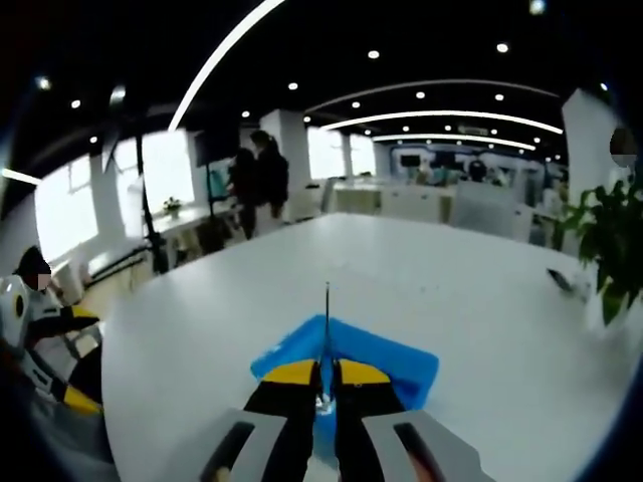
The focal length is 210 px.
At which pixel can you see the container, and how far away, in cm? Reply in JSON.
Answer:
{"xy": [402, 367], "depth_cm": 21.5}

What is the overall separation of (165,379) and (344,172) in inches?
235.70

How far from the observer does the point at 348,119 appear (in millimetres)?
4656

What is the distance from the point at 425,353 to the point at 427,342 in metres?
0.094

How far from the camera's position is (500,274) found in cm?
41.0

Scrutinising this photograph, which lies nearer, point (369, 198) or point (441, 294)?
point (441, 294)

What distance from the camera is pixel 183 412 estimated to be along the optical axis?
17.0 centimetres

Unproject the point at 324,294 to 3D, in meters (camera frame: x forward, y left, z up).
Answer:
(0.427, 0.001, -0.078)

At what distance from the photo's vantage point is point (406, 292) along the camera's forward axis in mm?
404

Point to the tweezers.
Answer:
[327, 316]

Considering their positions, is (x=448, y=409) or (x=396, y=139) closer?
(x=448, y=409)

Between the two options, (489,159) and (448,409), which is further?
(489,159)

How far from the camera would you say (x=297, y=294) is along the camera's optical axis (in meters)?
0.435

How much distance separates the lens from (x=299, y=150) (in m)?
4.119

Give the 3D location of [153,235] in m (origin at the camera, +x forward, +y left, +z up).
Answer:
(0.654, 0.691, 0.085)

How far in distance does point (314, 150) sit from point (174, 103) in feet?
11.195

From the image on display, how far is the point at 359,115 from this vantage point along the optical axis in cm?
447.9

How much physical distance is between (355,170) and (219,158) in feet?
14.868

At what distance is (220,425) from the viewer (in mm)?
45
